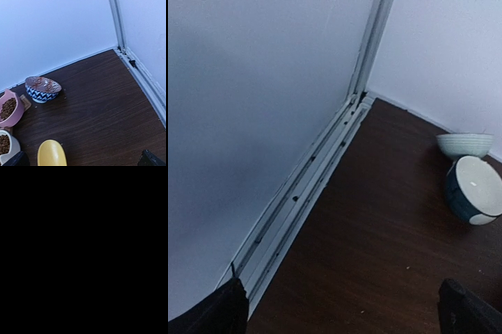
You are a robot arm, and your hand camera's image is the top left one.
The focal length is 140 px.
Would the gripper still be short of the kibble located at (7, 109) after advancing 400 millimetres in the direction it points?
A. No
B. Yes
A
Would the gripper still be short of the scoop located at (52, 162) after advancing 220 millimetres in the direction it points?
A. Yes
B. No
B
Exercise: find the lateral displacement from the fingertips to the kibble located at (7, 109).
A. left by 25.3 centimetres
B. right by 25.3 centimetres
A
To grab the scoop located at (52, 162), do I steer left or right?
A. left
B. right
A
